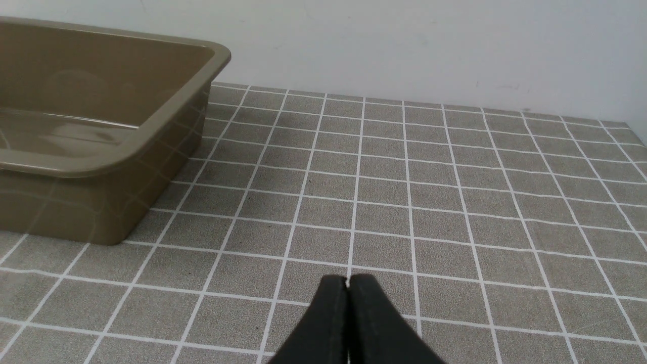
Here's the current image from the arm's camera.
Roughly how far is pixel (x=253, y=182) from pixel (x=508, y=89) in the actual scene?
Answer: Roughly 34.3 centimeters.
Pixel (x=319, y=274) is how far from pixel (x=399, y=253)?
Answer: Roughly 6.7 centimeters.
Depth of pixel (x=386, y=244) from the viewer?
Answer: Roughly 36.3 centimeters.
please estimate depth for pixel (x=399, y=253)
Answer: Roughly 35.6 centimeters.
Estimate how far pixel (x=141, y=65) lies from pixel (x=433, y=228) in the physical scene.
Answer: Roughly 32.0 centimeters.
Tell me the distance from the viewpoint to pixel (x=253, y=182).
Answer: Roughly 42.1 centimeters.
